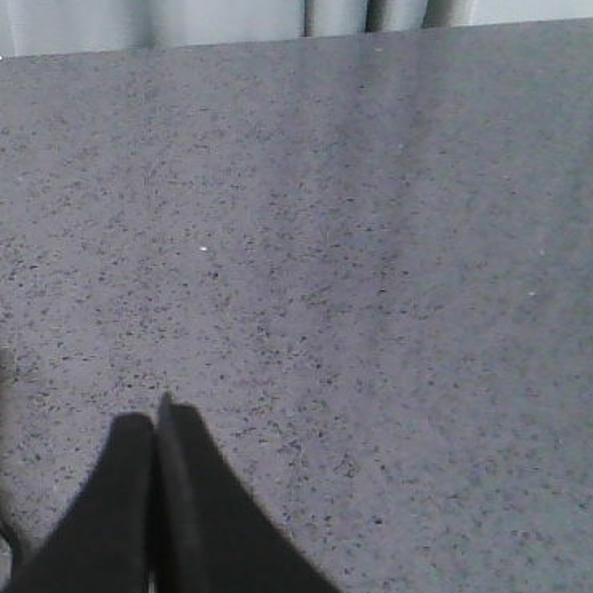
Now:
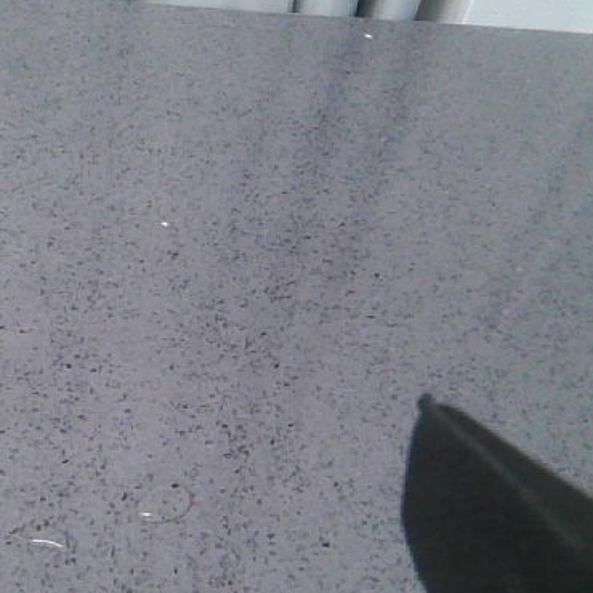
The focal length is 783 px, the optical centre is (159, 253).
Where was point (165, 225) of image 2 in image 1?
[204, 249]
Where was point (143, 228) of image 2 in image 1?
[184, 255]
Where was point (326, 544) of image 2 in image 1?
[378, 521]
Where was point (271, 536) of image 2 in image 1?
[327, 518]
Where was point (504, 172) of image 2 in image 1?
[520, 161]
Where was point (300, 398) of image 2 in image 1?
[343, 393]
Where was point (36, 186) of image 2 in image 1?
[83, 228]
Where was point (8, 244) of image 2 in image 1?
[64, 283]
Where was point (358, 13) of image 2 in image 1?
[366, 28]
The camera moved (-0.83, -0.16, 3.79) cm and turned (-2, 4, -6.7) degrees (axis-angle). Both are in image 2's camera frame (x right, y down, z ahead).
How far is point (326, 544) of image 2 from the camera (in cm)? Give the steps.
Same point in image 1: (378, 521)
Lens distortion: small
Corrected for the turn = (378, 521) rotated by (2, -4, 6.7) degrees = (288, 507)
Parallax in x = 288 - 326 = -38 px
Pixels from centre = 288 - 159 = 129 px
Depth = (focal length * move right - pixels from centre * move ahead) / parallax = (783 * (-0.83) - 129 * 3.79) / (-38) = (-649.89 - 488.91) / (-38) = -1138.8 / (-38) = 30.0 cm
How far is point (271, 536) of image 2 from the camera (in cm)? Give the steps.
Same point in image 1: (327, 518)
Lens distortion: small
Corrected for the turn = (327, 518) rotated by (2, -4, 6.7) degrees = (240, 499)
Parallax in y = 499 - 536 = -37 px
Pixels from centre = 499 - 253 = 246 px
Depth = (focal length * move down - pixels from centre * move ahead) / parallax = (783 * (-0.16) - 246 * 3.79) / (-37) = (-125.28 - 932.34) / (-37) = -1057.62 / (-37) = 28.6 cm
